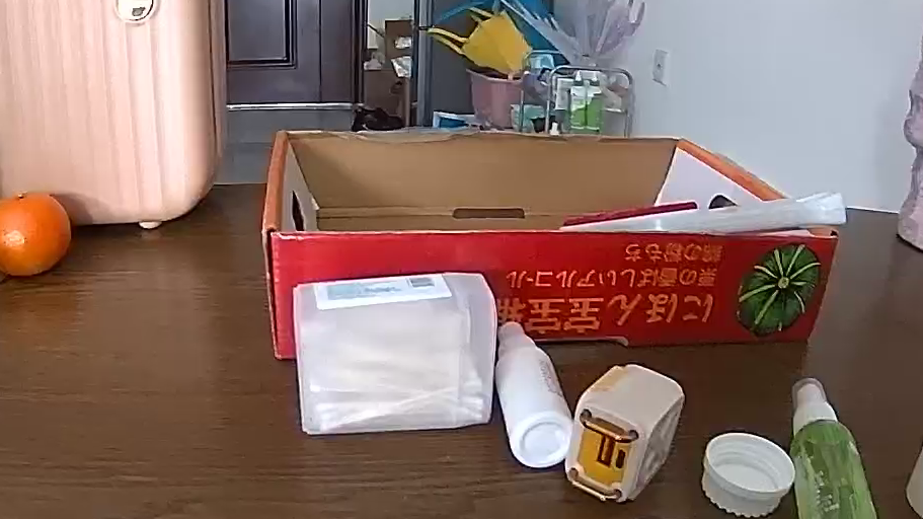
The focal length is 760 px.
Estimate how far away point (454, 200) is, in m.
0.584
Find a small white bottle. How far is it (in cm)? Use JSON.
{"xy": [525, 374], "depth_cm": 32.9}
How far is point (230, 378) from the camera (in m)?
0.372
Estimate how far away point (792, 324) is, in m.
0.407
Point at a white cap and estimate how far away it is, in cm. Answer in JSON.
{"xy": [744, 470], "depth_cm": 28.4}
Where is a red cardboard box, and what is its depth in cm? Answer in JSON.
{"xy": [400, 201], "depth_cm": 58.0}
